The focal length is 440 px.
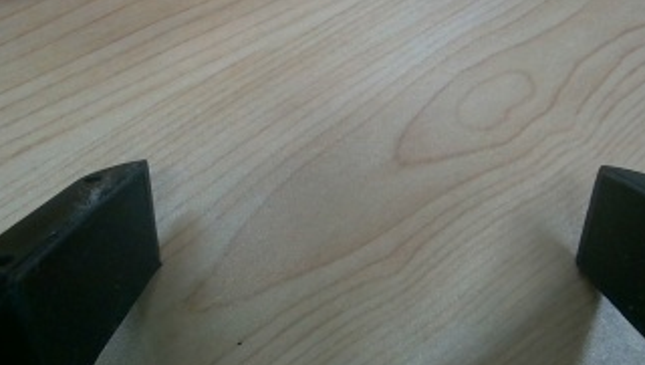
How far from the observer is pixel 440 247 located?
9.8 centimetres

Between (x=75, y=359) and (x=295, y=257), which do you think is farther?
(x=295, y=257)

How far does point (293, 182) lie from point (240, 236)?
0.017m

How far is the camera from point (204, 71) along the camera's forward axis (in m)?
0.116

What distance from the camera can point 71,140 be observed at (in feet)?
0.354

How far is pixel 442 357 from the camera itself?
0.294 ft

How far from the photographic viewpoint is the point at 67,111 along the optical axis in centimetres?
11.1

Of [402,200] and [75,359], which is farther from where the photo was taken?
[402,200]

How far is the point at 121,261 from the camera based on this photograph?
74mm

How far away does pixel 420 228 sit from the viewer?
100 mm

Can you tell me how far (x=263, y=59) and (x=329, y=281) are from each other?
0.062 metres

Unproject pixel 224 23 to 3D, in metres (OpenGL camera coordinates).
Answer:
(-0.028, 0.045, -0.122)

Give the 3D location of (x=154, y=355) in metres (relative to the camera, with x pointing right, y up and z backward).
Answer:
(-0.034, -0.035, -0.090)

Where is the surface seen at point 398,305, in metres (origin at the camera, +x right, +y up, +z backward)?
(0.016, -0.026, -0.094)

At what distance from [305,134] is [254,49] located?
30 mm

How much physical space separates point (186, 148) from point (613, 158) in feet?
0.345

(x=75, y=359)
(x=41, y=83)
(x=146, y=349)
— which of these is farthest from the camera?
(x=41, y=83)

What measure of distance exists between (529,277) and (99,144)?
10.5cm

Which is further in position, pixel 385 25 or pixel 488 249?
pixel 385 25

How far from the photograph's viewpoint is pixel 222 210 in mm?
101

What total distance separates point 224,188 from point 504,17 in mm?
92

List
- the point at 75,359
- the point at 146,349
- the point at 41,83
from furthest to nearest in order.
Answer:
the point at 41,83, the point at 146,349, the point at 75,359

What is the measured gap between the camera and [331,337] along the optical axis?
0.299ft
